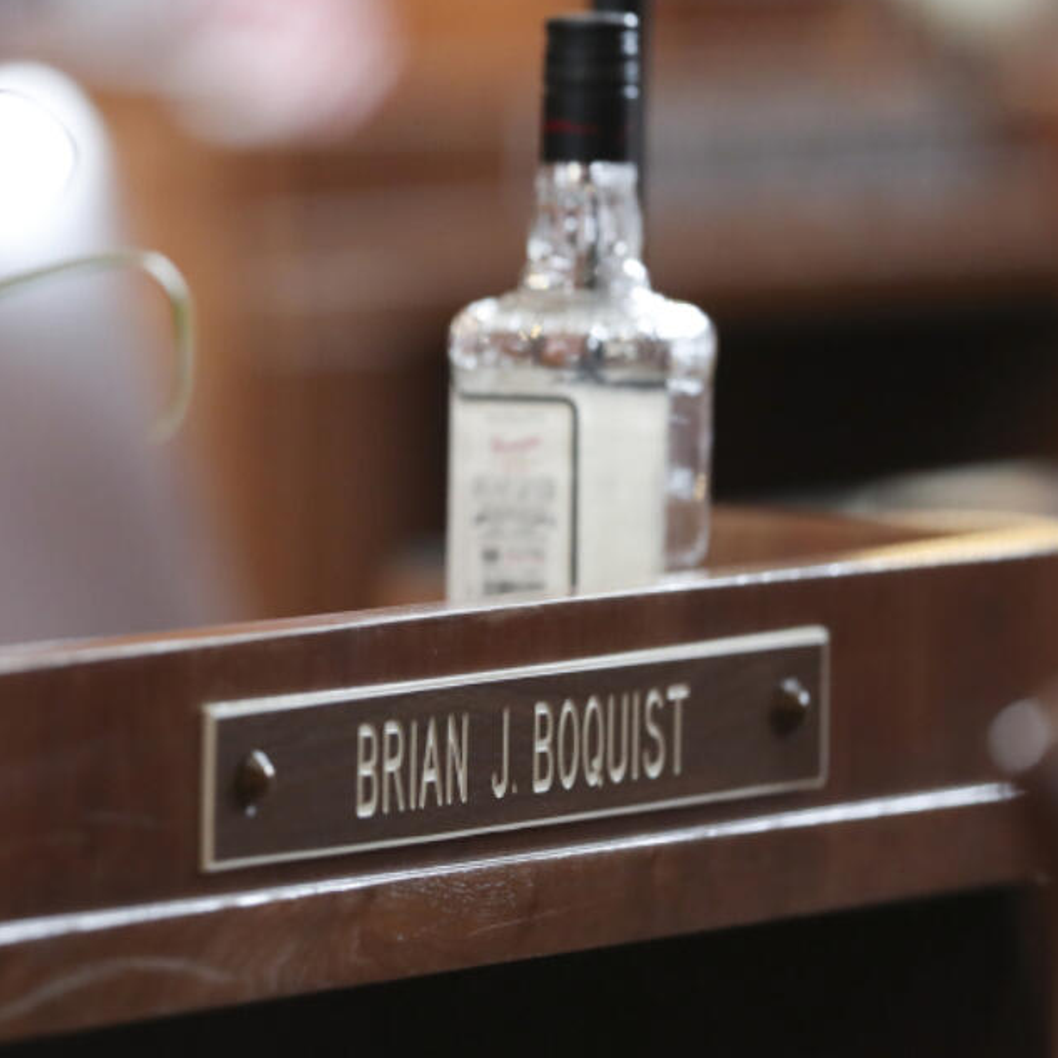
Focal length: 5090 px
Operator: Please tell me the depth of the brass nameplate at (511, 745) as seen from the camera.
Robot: 1.70 metres
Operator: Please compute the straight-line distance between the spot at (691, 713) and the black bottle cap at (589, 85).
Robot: 0.24 metres
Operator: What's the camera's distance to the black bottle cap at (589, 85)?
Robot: 1.85 metres
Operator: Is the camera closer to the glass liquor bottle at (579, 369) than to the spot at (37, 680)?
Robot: No
